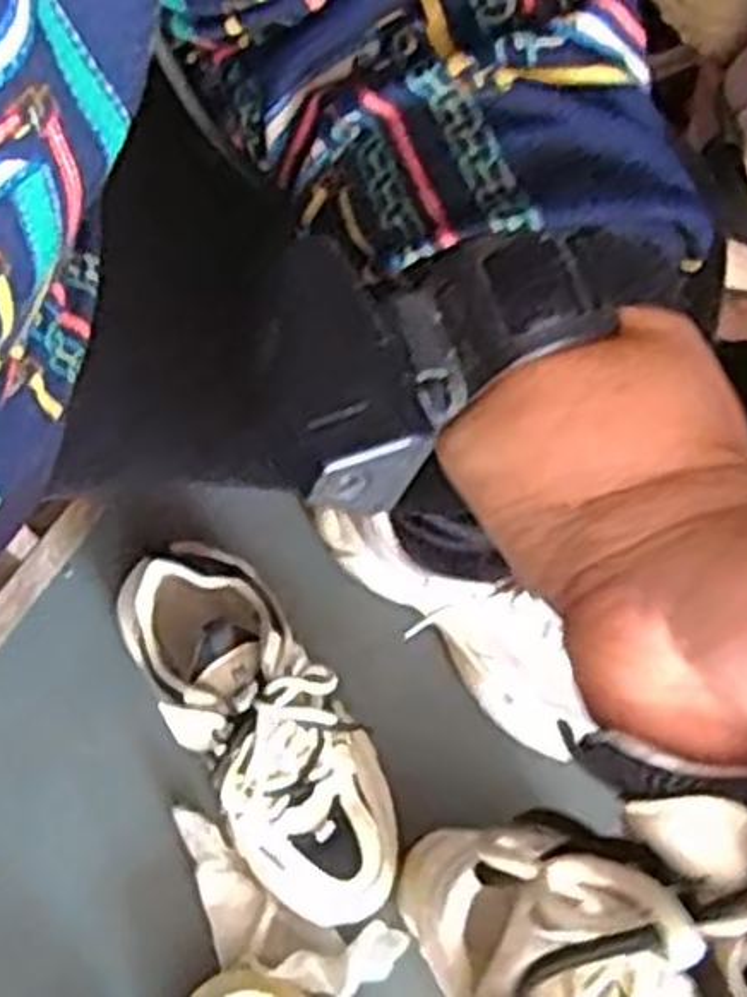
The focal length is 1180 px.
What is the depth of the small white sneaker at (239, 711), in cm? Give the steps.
Edges: (169, 547), (369, 918)
Physical size across the view ≈ 26.2 cm
Apparent size = sqrt((369 - 169)^2 + (918 - 547)^2) = 421 px
Depth = focal length * physical size / apparent size = 1180 * 26.2 / 421 = 73.4 cm
